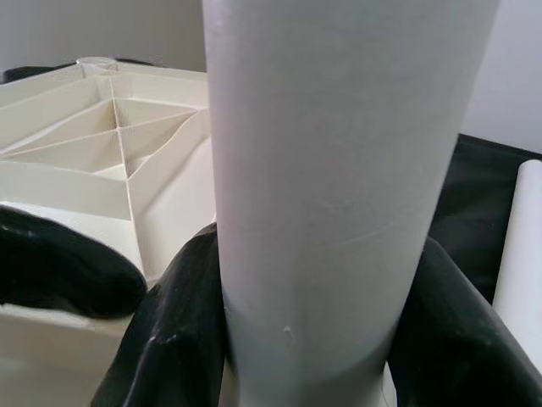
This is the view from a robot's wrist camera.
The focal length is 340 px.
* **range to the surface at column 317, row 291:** 5.4 cm
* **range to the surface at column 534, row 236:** 29.1 cm
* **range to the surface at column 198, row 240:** 7.2 cm
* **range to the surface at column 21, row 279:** 8.9 cm
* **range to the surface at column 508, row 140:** 49.8 cm
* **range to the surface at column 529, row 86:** 46.2 cm
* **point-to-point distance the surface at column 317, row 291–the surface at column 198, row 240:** 2.9 cm
